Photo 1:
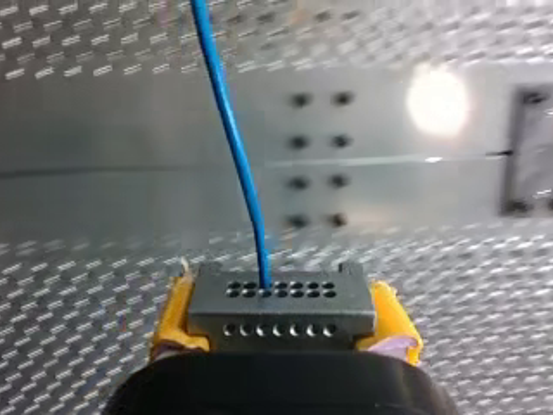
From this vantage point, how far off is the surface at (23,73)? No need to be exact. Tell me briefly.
36cm, roughly.
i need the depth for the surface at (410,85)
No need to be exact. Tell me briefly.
Maybe 38cm.
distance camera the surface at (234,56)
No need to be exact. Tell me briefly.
37cm or so.
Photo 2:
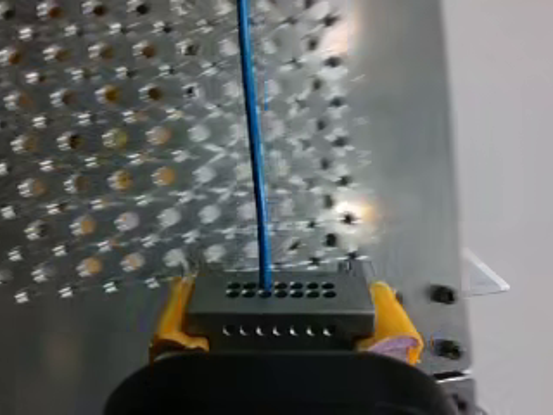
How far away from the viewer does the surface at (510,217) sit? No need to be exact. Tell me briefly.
31cm from the camera.
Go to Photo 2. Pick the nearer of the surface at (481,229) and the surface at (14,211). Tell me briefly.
The nearer one is the surface at (14,211).
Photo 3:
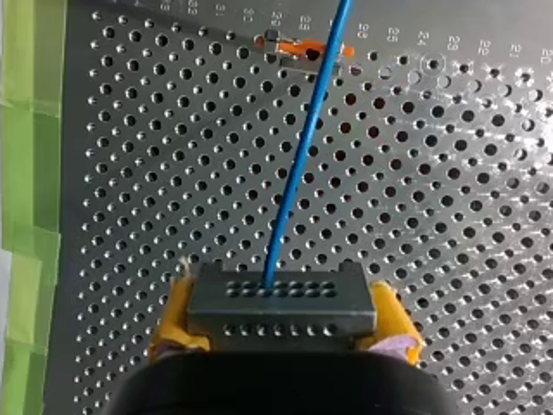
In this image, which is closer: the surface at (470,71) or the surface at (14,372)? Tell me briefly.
Should be the surface at (470,71).
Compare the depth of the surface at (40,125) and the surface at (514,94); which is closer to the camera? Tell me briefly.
I'd say the surface at (514,94).
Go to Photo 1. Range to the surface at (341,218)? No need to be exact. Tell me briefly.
Depth: 40cm.
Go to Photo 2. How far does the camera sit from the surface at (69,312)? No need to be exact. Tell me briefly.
It's roughly 25cm from the lens.
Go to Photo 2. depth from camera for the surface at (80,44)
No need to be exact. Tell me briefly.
24cm.
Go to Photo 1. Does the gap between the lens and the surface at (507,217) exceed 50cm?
no
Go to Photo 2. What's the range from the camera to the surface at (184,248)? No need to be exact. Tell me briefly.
It's about 25cm away.
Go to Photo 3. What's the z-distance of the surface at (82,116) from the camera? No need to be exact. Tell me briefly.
The depth is 40cm.
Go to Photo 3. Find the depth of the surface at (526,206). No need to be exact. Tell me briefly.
37cm, roughly.
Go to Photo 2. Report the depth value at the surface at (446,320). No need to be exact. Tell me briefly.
Depth: 28cm.
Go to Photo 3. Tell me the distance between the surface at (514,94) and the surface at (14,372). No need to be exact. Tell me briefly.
roughly 47cm
